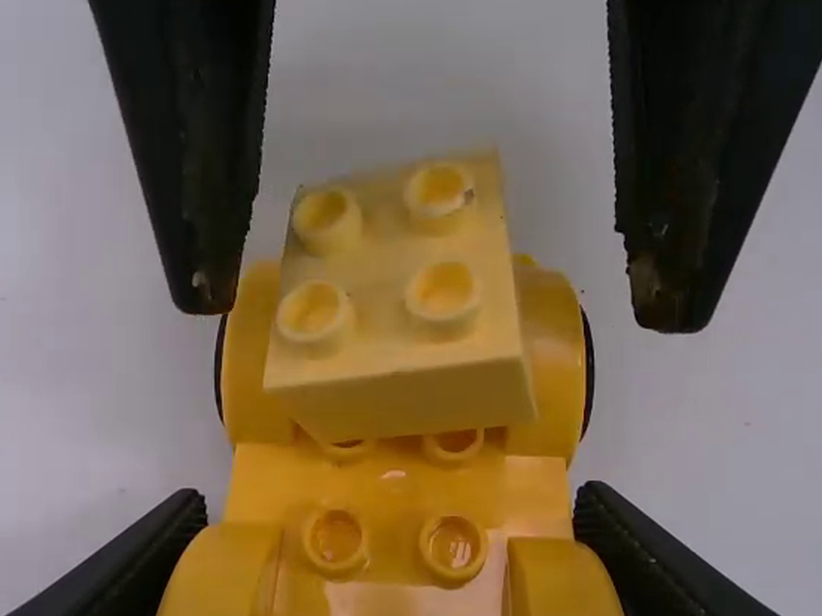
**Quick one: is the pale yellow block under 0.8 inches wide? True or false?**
false

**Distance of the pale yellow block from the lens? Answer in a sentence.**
It's roughly 3.1 inches from the lens.

